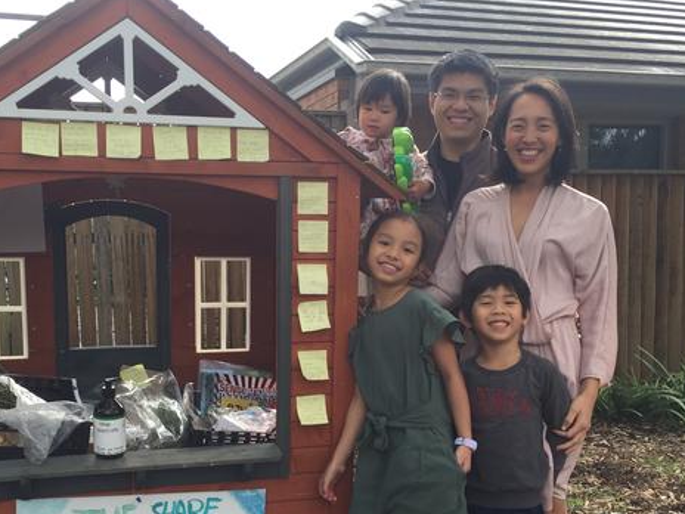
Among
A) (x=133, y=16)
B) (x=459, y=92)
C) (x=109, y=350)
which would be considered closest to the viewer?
(x=133, y=16)

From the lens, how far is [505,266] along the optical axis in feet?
7.12

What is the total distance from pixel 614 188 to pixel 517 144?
3.52 metres

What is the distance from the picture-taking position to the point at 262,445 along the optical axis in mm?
2384

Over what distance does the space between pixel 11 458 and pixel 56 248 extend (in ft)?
3.59

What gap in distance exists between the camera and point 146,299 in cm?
355

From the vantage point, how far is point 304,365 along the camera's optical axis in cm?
229

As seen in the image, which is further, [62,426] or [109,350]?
[109,350]

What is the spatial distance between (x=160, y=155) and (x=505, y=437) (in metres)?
1.44

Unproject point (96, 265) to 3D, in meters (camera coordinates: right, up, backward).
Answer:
(-1.37, -0.05, -3.55)

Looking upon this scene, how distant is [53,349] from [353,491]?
1663mm

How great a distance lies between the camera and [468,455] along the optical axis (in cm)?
209

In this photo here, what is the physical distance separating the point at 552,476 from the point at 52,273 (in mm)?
2292

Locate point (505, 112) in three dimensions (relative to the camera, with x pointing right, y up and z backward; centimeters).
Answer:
(56, 50, -229)

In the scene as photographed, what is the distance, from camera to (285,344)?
2275 millimetres

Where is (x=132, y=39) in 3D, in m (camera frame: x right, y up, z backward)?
(-0.67, 0.69, -2.04)

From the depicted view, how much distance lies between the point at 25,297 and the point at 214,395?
3.27ft

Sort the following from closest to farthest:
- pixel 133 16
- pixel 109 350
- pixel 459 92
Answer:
pixel 133 16, pixel 459 92, pixel 109 350

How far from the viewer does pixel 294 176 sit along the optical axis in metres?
2.23

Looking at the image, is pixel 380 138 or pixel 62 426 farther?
pixel 380 138

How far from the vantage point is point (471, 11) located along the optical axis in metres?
6.82

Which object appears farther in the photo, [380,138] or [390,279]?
[380,138]

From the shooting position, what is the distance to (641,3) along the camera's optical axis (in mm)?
8089
